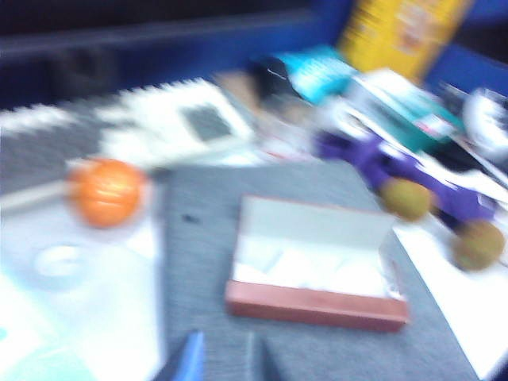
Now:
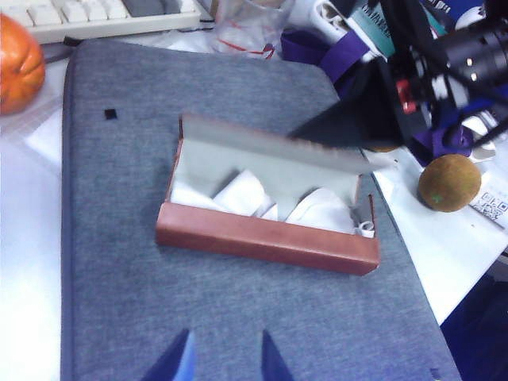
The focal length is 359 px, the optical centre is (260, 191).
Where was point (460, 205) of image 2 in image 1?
[487, 263]
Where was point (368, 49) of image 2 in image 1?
[382, 139]
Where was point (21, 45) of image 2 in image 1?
[127, 179]
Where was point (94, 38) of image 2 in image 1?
[171, 163]
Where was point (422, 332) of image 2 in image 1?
[459, 379]
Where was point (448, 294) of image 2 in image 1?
[489, 348]
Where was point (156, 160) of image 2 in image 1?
[223, 250]
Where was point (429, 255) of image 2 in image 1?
[466, 313]
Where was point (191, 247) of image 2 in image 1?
[252, 315]
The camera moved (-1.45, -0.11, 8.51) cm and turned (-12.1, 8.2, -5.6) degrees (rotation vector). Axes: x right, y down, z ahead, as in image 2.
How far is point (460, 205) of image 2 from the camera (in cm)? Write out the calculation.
Match in image 1: (487, 263)
Lens distortion: small
Corrected for the turn = (487, 263) rotated by (12.1, -8.2, 5.6) degrees = (413, 201)
Disparity in x = 413 − 460 = -47 px
Pixels from centre = 413 − 260 = 153 px
Depth = (focal length × move right − pixels from centre × move ahead) / disparity = (359 × (-1.45) − 153 × 8.51) / (-47) = (-520.55 − 1302.03) / (-47) = -1822.58 / (-47) = 38.8 cm
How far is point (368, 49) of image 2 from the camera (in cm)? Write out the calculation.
Match in image 1: (382, 139)
Lens distortion: small
Corrected for the turn = (382, 139) rotated by (12.1, -8.2, 5.6) degrees = (340, 72)
Disparity in x = 340 − 368 = -28 px
Pixels from centre = 340 − 260 = 80 px
Depth = (focal length × move right − pixels from centre × move ahead) / disparity = (359 × (-1.45) − 80 × 8.51) / (-28) = (-520.55 − 680.8) / (-28) = -1201.35 / (-28) = 42.9 cm
